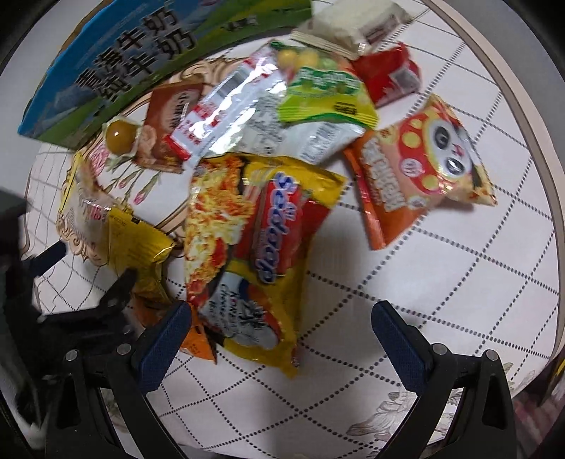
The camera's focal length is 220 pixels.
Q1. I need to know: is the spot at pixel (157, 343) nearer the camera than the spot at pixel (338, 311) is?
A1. yes

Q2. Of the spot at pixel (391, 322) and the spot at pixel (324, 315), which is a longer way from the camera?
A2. the spot at pixel (324, 315)

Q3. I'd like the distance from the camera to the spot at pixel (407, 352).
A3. 0.061 m

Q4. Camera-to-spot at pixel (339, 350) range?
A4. 0.137 m

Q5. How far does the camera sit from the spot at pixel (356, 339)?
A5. 0.135 m

